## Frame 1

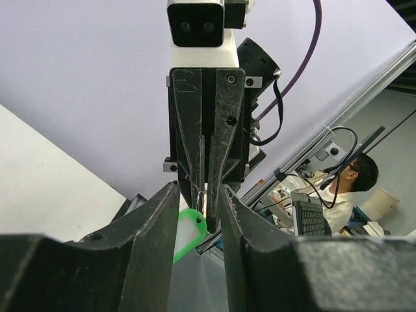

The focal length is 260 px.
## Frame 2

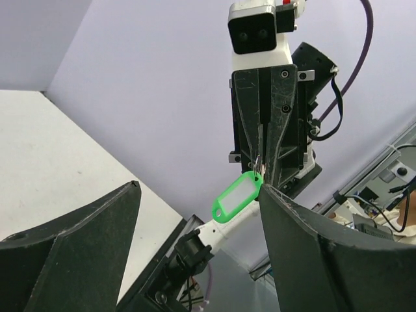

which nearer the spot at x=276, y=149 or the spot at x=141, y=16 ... the spot at x=276, y=149
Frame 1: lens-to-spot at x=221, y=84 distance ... 7.6 inches
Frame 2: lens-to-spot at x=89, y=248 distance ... 3.5 inches
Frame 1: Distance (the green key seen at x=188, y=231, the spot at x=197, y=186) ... 1.2 inches
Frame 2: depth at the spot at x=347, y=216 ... 29.9 inches
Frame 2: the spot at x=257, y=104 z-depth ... 8.8 inches
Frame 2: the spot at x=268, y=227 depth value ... 4.9 inches
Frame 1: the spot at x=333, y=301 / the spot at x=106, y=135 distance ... 34.1 inches
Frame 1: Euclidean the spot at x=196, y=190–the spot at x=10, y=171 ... 25.1 inches
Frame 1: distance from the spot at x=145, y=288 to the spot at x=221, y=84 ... 6.1 inches
